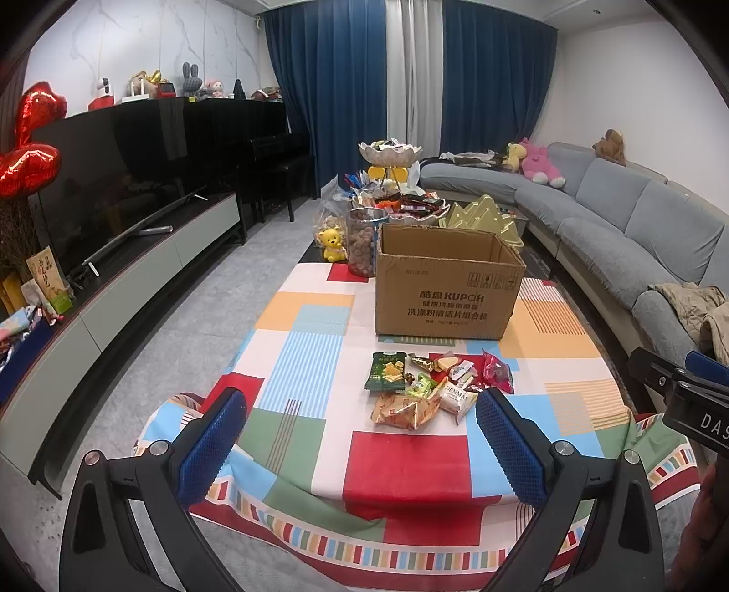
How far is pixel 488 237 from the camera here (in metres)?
0.486

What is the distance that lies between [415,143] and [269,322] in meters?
2.563

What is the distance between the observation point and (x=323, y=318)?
1.707ft

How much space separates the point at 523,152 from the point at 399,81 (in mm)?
1353

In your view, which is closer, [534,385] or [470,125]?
[534,385]

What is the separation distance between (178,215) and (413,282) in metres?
1.555

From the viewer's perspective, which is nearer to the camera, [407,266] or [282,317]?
[407,266]

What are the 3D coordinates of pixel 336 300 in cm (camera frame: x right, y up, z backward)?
(-5.0, 1.7, -56.8)

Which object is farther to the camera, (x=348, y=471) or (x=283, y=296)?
(x=283, y=296)

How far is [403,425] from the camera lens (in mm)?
328

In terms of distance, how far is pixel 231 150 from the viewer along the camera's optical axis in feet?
4.853

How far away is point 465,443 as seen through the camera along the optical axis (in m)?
0.311

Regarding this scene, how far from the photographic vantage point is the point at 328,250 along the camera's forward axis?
69.3 centimetres

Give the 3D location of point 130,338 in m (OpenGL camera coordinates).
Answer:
(-1.070, -0.133, -0.967)

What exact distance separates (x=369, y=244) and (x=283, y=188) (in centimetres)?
176.7

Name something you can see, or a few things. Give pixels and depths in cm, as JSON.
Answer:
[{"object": "box", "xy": [449, 283], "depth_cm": 39.6}]

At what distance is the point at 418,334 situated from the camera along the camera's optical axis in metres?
0.464

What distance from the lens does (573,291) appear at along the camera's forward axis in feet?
4.093
